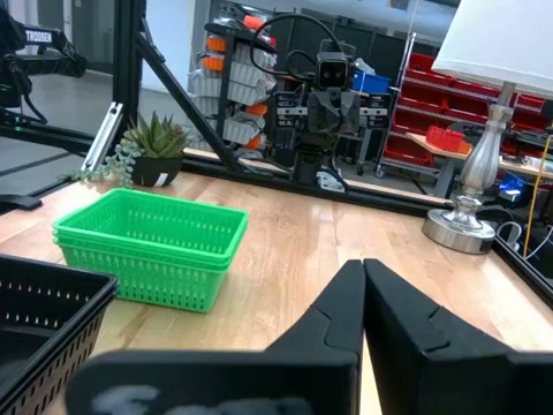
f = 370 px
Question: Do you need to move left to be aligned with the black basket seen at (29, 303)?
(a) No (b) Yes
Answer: b

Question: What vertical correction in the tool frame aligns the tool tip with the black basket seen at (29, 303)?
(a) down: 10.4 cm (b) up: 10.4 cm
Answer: a

